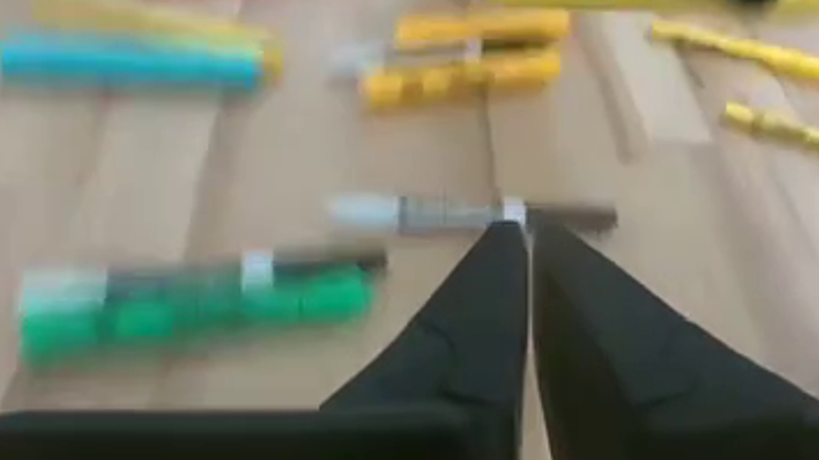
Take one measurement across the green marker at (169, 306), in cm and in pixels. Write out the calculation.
Real size ≈ 12.2 cm
Edges: (18, 319), (371, 289)
Size in pixels = √((371 - 18)² + (319 - 289)²) = 354 px
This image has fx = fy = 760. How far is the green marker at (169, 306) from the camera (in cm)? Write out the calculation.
Depth = focal length × real size / size in pixels = 760 × 12.2 / 354 = 26.2 cm
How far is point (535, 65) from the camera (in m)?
0.43
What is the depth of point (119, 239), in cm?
30.1
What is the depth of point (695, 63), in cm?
49.2
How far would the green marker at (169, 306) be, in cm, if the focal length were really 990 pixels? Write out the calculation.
Depth = focal length × real size / size in pixels = 990 × 12.2 / 354 = 34.1 cm
